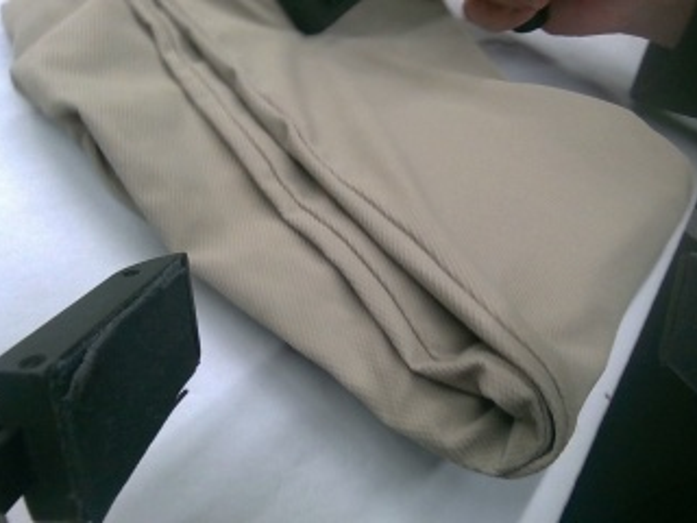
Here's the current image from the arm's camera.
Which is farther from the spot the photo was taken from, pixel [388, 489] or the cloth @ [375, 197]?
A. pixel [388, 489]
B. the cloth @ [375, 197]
B
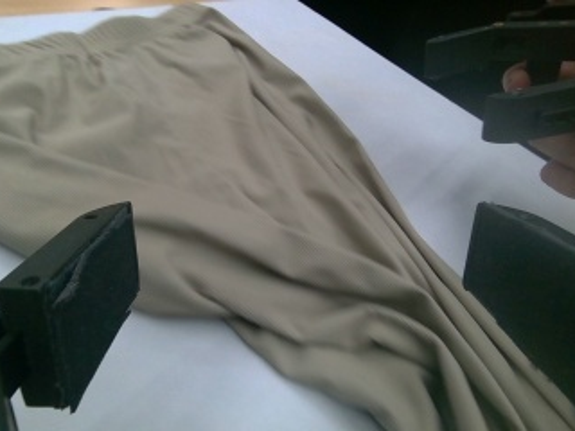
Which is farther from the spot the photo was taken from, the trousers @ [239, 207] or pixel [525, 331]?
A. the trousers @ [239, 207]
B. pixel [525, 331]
A
